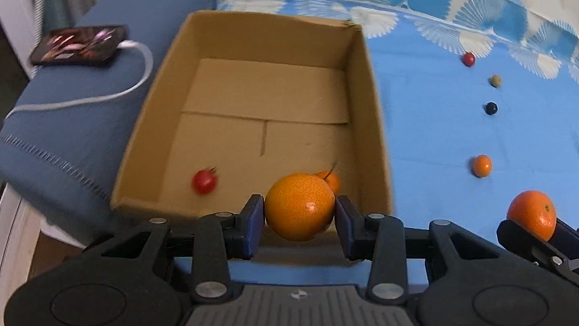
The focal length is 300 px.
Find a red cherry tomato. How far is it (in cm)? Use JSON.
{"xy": [204, 181], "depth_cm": 35.4}
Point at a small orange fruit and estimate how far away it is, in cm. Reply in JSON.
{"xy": [299, 203], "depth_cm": 13.0}
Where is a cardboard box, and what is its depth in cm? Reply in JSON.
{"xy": [261, 99], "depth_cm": 47.7}
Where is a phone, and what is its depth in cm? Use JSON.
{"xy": [74, 45], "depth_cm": 31.2}
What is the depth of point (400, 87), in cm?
56.4
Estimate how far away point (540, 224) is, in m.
0.13
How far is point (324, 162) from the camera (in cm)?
41.9
